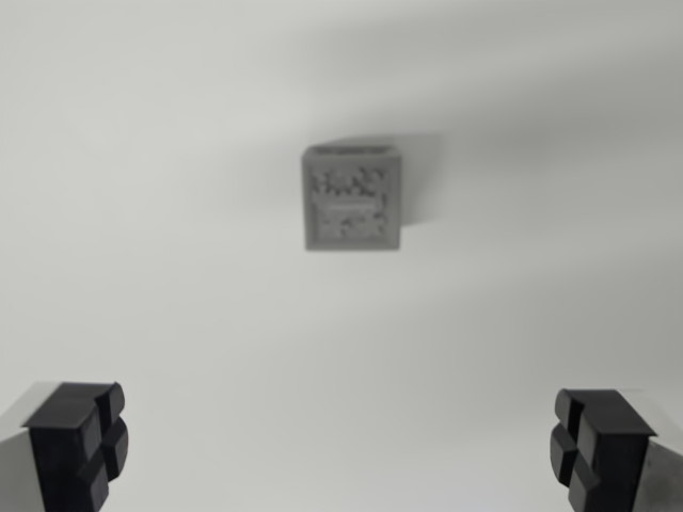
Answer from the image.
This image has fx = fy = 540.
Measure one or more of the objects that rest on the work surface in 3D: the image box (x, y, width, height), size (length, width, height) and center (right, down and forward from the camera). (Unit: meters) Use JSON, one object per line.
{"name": "gray cube block", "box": [302, 145, 99, 105], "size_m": [0.054, 0.053, 0.054], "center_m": [0.007, -0.037, 0.324]}

